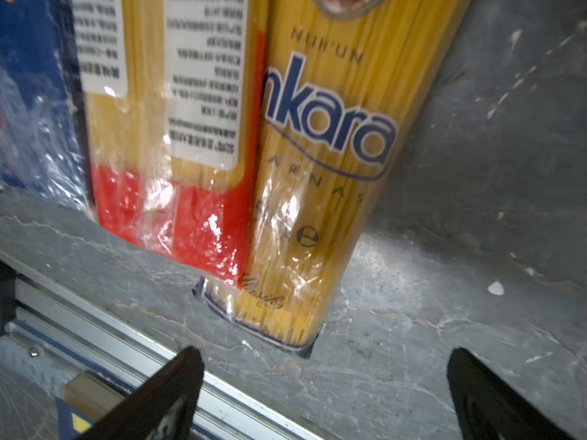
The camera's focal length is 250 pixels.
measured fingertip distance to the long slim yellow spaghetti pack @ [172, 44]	5 in
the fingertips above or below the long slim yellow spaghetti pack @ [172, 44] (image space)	below
